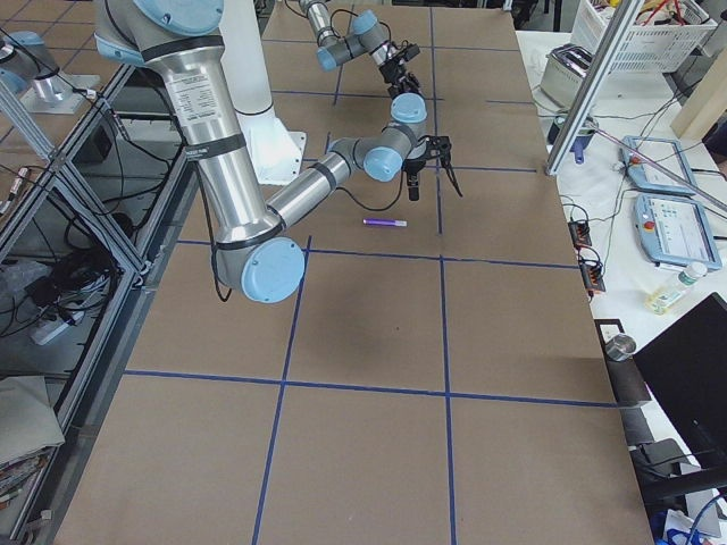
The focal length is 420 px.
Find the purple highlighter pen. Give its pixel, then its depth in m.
(367, 220), 1.315 m
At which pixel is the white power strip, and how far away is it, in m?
(52, 329), 1.882 m
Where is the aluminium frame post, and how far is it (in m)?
(594, 91), 1.169 m
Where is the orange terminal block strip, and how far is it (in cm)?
(591, 271), 129.5 cm
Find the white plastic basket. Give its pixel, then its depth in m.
(665, 36), 1.855 m
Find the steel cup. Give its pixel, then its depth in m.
(620, 348), 1.084 m
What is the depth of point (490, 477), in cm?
90.8
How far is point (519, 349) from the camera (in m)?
1.077
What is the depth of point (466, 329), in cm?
110.5
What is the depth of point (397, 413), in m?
0.982
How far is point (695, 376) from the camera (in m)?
0.834
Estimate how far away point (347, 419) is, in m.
0.972
